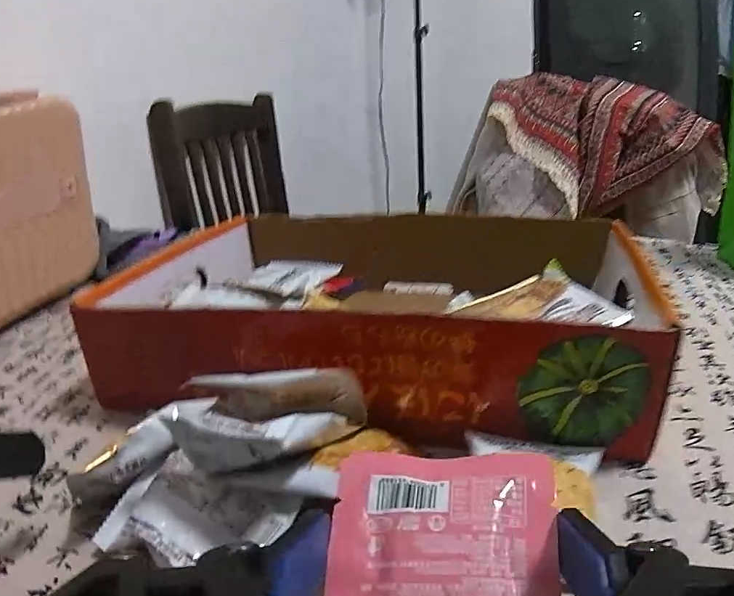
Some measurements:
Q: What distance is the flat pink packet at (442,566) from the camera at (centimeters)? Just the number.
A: 12.3
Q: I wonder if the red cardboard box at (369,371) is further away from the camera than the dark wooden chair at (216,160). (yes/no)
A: No.
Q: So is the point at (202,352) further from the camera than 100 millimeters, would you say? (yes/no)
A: Yes.
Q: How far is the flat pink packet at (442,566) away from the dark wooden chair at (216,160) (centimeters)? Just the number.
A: 106.7
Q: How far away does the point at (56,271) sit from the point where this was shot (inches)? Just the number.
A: 21.6
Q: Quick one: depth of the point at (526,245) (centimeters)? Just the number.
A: 42.2
